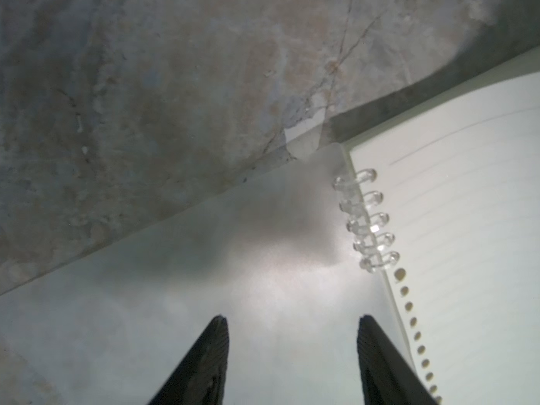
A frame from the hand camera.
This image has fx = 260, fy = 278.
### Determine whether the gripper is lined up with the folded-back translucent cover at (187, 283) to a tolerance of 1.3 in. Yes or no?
No.

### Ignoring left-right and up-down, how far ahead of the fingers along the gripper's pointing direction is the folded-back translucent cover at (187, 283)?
0.02 m.

